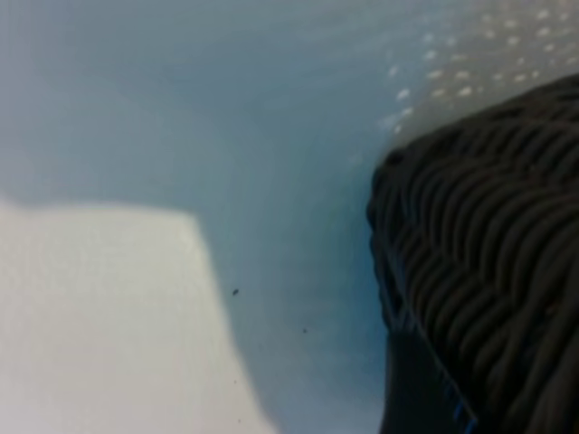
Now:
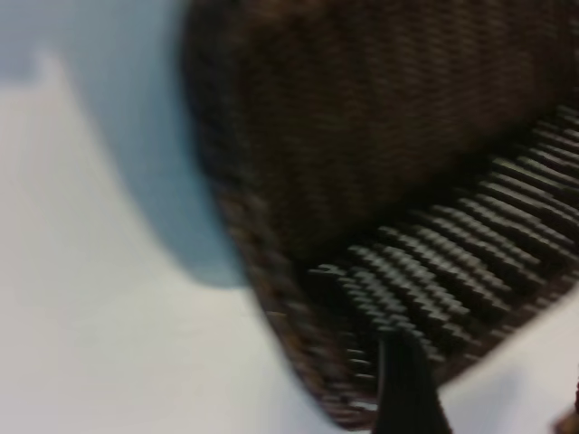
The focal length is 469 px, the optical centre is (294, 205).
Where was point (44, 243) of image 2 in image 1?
out of view
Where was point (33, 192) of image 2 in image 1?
out of view
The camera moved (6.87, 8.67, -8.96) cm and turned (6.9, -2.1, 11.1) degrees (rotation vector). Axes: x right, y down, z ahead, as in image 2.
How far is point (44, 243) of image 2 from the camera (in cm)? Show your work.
Same point in image 1: out of view, so can't triangulate
Estimated depth ≈ 15.3 cm
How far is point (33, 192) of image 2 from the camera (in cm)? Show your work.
Same point in image 1: out of view, so can't triangulate
Estimated depth ≈ 14.8 cm
